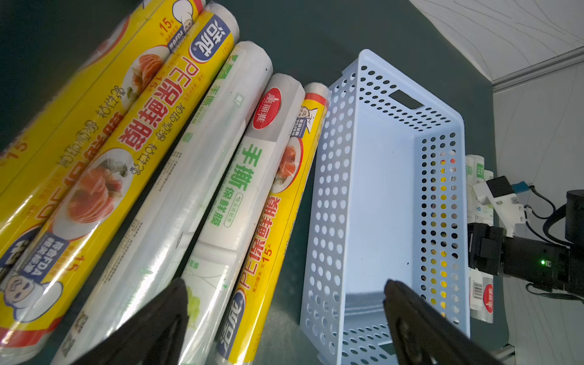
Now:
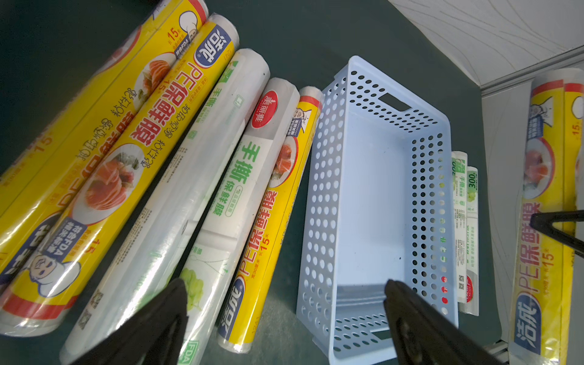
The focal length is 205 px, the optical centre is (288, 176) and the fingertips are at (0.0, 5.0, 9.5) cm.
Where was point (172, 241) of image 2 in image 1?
[164, 256]
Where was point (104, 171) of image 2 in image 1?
[88, 179]
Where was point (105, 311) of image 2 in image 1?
[90, 336]
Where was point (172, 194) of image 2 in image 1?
[165, 204]
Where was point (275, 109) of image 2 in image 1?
[278, 108]
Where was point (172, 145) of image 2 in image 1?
[165, 149]
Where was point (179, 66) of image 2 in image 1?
[172, 60]
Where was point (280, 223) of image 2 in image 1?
[283, 232]
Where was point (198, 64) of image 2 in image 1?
[194, 58]
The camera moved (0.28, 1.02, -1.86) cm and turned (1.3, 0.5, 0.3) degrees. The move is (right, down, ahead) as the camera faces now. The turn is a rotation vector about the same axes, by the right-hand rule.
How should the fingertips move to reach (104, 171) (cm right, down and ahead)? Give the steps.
Match in image 1: (88, 179)
Lens distortion: small
Without the rotation = (88, 179) rotated by (-1.3, -0.5, -0.3) degrees = (84, 185)
Shift in x = 84 - 104 = -20 px
Pixels from centre = 84 - 288 = -204 px
Depth = (focal length * move right - pixels from centre * move ahead) / shift = (205 * 0.28 - (-204) * (-1.86)) / (-20) = (57.4 - 379.44) / (-20) = -322.04 / (-20) = 16.1 cm
Right of the camera = (x - centre x) * depth / focal length = (104 - 288) * 16.1 / 205 = -14.5 cm
Down from the camera = (y - centre y) * depth / focal length = (171 - 176) * 16.1 / 205 = -0.4 cm
Offset = (right, down, depth) - fingertips = (-14.5, -0.4, 16.1) - (0.0, 5.0, 9.5) = (-14.5, -5.4, 6.6) cm
Between the fingers? no
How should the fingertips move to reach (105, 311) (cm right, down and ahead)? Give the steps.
Match in image 1: (90, 336)
Lens distortion: small
Without the rotation = (90, 336) rotated by (-1.3, -0.5, -0.3) degrees = (84, 346)
Shift in y = 346 - 311 = 35 px
Pixels from centre = 346 - 176 = 170 px
Depth = (focal length * move down - pixels from centre * move ahead) / shift = (205 * 1.02 - 170 * (-1.86)) / 35 = (209.1 - (-316.2)) / 35 = 525.3 / 35 = 15.0 cm
Right of the camera: about -13.4 cm
Down from the camera: about 9.3 cm
Offset = (right, down, depth) - fingertips = (-13.4, 9.3, 15.0) - (0.0, 5.0, 9.5) = (-13.4, 4.3, 5.5) cm
Between the fingers? no
